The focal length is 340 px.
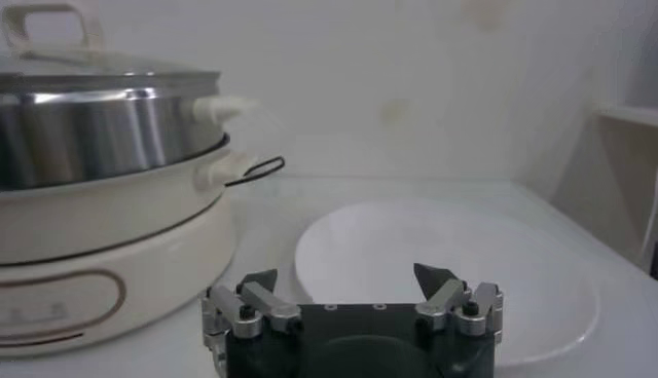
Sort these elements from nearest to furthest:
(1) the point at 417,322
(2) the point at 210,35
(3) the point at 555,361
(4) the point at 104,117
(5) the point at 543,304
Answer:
(1) the point at 417,322, (4) the point at 104,117, (3) the point at 555,361, (5) the point at 543,304, (2) the point at 210,35

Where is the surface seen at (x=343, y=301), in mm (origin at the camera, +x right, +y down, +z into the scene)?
(12, 106, 338)

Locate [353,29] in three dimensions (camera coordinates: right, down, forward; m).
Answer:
(0.039, -0.306, 0.622)

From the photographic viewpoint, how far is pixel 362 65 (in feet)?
2.11

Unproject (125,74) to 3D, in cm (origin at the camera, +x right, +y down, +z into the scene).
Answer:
(-15.8, -9.3, 25.7)

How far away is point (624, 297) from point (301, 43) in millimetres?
609

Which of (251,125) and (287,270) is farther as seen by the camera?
(251,125)

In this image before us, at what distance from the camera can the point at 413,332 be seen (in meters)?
0.14

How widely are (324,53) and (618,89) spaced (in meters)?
0.56

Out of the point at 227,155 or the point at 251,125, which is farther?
the point at 251,125

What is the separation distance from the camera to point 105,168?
0.833 feet

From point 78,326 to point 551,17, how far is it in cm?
80.5

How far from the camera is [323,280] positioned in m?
0.36

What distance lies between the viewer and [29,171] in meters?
0.23

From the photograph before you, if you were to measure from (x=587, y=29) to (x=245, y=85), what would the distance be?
64.2 cm

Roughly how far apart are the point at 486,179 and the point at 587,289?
1.370 ft

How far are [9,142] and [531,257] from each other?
49.8 centimetres

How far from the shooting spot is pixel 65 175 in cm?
23.9

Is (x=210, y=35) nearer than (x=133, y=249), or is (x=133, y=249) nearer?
(x=133, y=249)

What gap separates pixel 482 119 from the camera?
0.67 metres

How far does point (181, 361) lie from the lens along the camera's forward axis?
286 mm

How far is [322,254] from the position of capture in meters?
0.41

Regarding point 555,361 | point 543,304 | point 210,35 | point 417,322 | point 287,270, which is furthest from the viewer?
point 210,35
